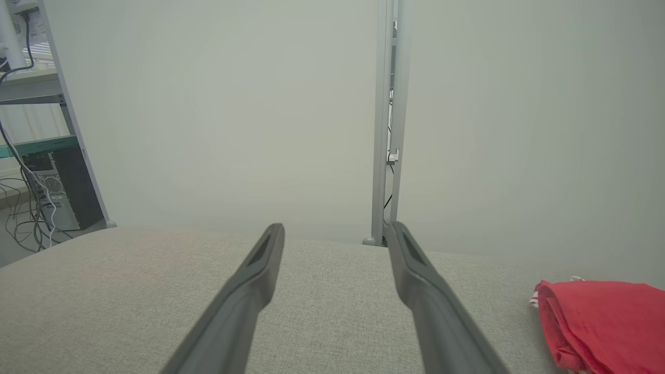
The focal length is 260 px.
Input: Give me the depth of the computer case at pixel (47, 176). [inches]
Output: The depth is 41.4 inches.
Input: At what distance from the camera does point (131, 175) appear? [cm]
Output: It's about 77.5 centimeters away.
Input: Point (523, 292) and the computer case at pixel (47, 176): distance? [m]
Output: My estimate is 1.667 meters.
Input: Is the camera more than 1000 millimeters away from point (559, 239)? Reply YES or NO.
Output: NO
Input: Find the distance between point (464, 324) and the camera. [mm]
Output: Its depth is about 64 millimeters.
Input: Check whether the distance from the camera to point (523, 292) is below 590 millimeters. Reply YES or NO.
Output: YES
